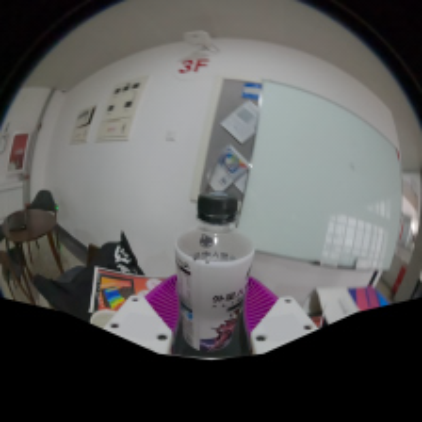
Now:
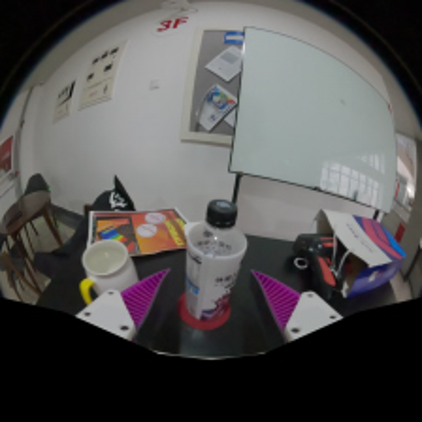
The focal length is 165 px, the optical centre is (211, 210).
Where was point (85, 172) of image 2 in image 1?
[93, 207]
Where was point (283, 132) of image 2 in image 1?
[289, 208]
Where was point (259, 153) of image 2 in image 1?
[263, 229]
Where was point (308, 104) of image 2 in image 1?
[317, 175]
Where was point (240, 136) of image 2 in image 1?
[247, 211]
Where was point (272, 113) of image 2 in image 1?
[280, 188]
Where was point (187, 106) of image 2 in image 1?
[200, 166]
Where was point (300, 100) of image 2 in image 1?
[310, 172]
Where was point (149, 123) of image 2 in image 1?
[162, 176]
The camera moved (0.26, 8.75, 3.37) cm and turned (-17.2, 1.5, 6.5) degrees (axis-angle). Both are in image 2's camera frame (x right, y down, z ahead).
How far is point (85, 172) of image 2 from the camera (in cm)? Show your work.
Match in image 1: (93, 207)
Lens distortion: too large to triangulate
Depth by eye ≈ 130.5 cm
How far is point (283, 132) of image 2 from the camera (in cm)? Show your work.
Match in image 1: (289, 208)
Lens distortion: too large to triangulate
Depth by eye ≈ 59.4 cm
